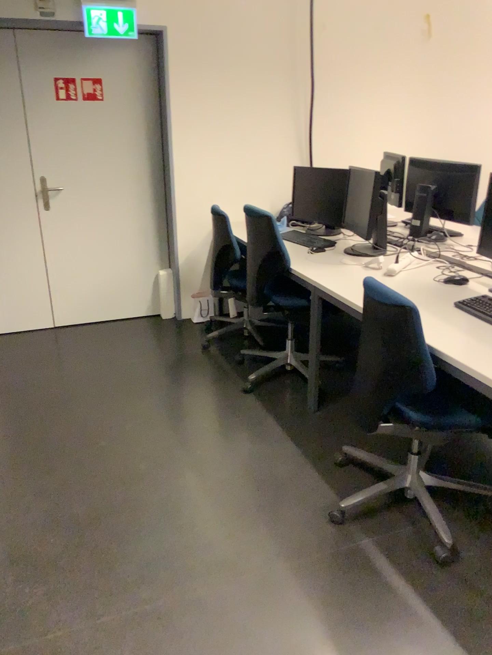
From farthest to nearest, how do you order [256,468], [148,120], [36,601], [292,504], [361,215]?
[148,120] → [361,215] → [256,468] → [292,504] → [36,601]

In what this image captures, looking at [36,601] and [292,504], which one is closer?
[36,601]

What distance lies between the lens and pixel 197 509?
7.18 feet

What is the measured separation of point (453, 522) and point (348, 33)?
135 inches

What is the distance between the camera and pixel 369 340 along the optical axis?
6.44ft

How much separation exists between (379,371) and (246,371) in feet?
4.92

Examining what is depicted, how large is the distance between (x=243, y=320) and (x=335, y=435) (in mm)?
863

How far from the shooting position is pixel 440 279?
8.86 feet

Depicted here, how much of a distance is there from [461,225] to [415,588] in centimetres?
224

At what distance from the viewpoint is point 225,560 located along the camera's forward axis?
1.93m

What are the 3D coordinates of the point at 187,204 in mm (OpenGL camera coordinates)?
(-422, 844, -3959)

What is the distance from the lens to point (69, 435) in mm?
2693

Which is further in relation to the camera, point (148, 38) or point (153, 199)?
point (153, 199)

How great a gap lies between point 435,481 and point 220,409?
1160 mm

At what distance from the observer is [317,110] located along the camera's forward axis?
13.3 feet

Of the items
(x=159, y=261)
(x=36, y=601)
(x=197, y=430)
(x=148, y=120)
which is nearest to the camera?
(x=36, y=601)

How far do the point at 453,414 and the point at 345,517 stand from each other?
0.57m

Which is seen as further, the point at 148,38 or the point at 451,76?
the point at 451,76

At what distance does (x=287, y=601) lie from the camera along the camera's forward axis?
1.77 metres

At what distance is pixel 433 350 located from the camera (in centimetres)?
191

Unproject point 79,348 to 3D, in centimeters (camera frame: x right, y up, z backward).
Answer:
(-113, -19, -371)

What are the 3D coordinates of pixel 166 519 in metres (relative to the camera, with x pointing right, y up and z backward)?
(-0.31, -0.78, -2.13)

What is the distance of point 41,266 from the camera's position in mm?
3908
